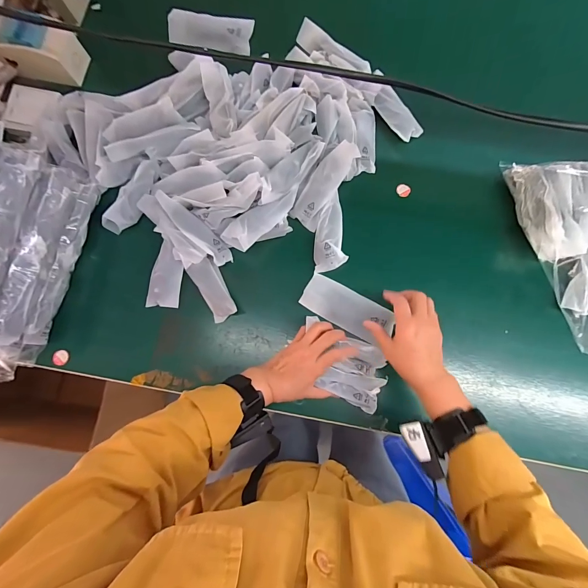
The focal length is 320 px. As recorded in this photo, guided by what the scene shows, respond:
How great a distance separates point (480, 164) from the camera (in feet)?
1.815

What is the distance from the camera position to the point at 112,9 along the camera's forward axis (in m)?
0.656

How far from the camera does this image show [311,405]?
51.0 cm

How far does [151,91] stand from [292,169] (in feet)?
1.010

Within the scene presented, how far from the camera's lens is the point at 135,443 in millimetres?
319

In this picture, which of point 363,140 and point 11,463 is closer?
point 363,140

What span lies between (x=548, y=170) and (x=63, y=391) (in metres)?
1.616

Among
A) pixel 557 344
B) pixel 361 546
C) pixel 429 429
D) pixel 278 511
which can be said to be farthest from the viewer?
pixel 557 344

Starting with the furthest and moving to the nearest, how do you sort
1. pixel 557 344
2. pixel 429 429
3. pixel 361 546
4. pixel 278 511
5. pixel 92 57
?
pixel 92 57 > pixel 557 344 > pixel 429 429 > pixel 278 511 > pixel 361 546

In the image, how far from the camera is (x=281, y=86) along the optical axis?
1.916ft

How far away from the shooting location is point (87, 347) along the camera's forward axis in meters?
0.615

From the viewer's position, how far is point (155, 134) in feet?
1.727

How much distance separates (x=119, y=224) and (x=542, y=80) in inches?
38.10

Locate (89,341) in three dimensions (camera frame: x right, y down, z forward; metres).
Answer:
(-0.383, 0.088, 0.618)

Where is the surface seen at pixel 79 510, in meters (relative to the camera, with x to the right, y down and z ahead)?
(-0.171, 0.173, 0.266)

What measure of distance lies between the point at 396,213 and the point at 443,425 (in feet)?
1.161

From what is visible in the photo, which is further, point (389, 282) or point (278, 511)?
point (389, 282)

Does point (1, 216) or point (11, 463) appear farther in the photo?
point (11, 463)

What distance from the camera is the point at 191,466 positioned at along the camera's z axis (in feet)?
1.153

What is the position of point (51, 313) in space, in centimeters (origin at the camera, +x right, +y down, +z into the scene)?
(-38.8, 3.0, 52.9)

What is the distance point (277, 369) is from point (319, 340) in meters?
0.075

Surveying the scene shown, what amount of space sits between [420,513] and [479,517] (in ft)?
0.412

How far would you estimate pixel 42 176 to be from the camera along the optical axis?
45.9 cm
